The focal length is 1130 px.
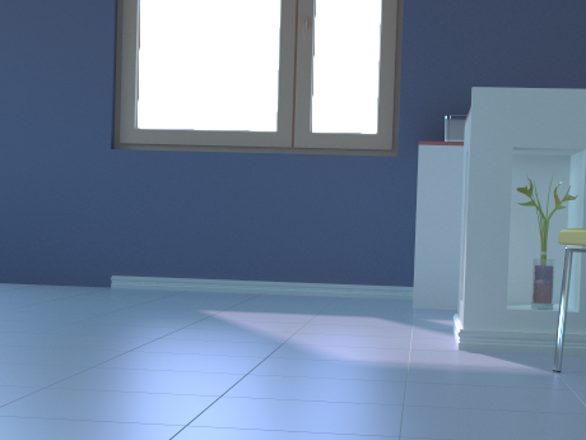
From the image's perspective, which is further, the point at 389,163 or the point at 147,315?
the point at 389,163

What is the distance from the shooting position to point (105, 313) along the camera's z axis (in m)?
4.33

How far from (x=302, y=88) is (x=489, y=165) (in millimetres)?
2438

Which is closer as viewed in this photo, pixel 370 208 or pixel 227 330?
pixel 227 330

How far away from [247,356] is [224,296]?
2.35 m

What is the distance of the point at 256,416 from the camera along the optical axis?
2.17m

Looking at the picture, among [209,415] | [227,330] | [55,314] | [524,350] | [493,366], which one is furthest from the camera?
[55,314]

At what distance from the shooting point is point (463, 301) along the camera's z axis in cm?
355

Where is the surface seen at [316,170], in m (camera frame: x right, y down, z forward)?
(0.12, -0.25, 5.72)

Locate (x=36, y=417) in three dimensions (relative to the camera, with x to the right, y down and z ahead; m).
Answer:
(-0.48, 0.37, 2.08)

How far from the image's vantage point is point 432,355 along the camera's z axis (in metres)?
3.27

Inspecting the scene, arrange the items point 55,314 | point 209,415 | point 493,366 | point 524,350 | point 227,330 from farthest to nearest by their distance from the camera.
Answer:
1. point 55,314
2. point 227,330
3. point 524,350
4. point 493,366
5. point 209,415

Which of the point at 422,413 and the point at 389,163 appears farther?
the point at 389,163

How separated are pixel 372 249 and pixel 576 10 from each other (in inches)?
60.3

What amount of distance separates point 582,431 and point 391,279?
3562 mm

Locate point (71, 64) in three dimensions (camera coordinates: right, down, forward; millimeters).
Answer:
(-1138, -798, 5865)

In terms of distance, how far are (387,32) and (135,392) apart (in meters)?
3.64

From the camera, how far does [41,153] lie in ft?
19.3

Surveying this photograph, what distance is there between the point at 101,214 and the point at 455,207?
74.5 inches

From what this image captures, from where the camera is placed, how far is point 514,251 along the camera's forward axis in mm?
3784

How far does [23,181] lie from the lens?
5.89m

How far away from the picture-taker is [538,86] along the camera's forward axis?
18.3 ft

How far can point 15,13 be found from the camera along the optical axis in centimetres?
590
